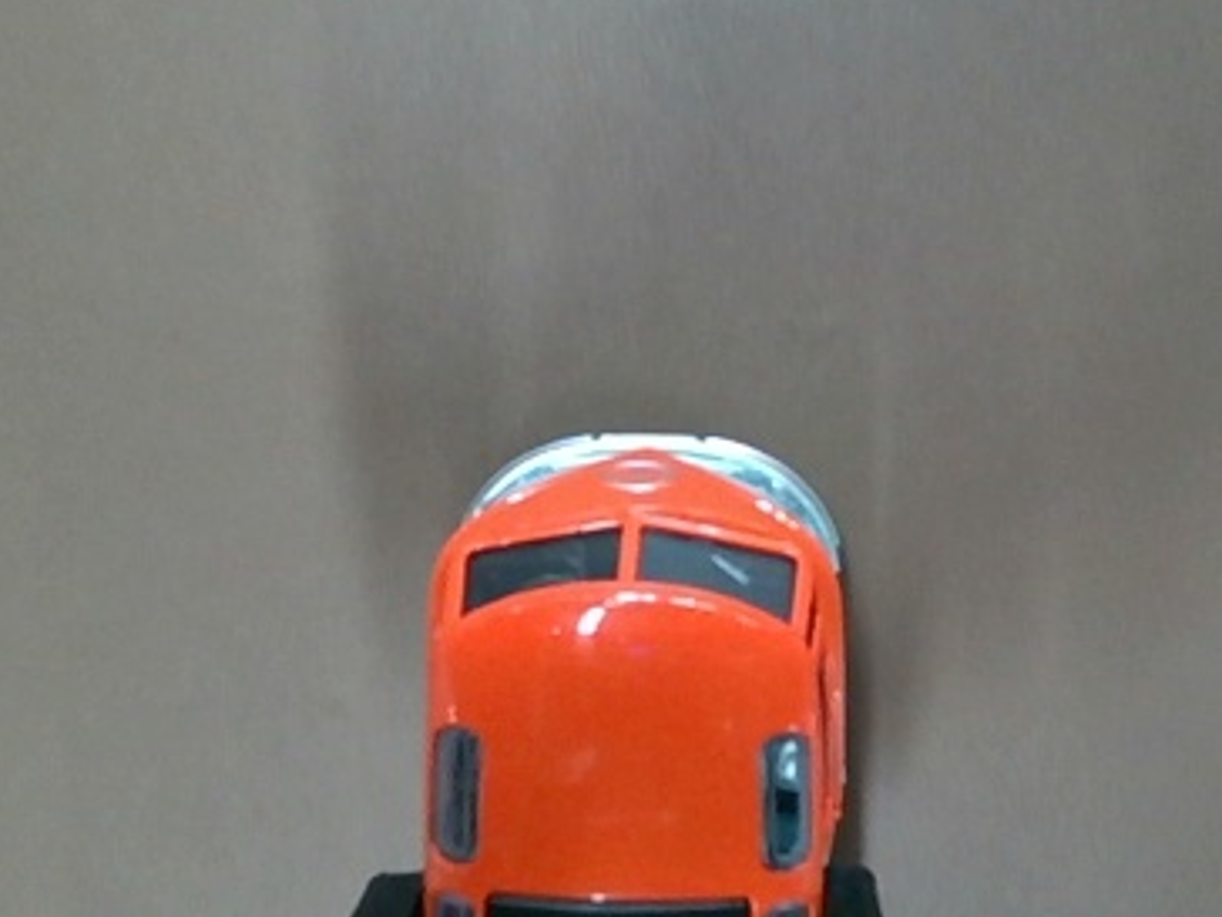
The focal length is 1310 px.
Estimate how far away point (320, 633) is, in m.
0.184
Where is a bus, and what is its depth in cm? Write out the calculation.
Position in the image: (639, 586)
Edges: (428, 836), (834, 836)
Apparent size = 834 - 428 = 406 px
Physical size ~ 4.4 cm
Depth = focal length * physical size / apparent size = 1310 * 4.4 / 406 = 14.2 cm
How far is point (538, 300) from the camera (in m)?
0.177
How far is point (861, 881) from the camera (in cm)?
15.5
